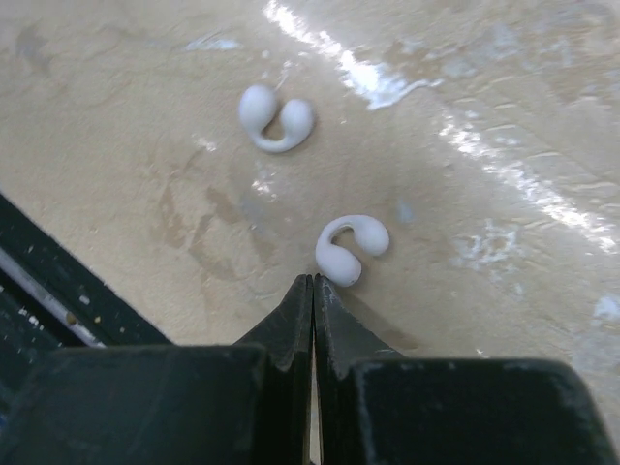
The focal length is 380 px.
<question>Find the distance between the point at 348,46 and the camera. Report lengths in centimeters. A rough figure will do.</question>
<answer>around 14cm</answer>
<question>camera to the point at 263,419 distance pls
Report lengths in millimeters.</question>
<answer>around 40mm</answer>
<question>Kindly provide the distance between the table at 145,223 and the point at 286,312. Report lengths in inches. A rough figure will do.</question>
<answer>around 4in</answer>
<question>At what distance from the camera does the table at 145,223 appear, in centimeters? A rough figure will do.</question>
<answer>around 17cm</answer>
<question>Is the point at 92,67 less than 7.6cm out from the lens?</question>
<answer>no</answer>
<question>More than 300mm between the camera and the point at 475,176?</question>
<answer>no</answer>
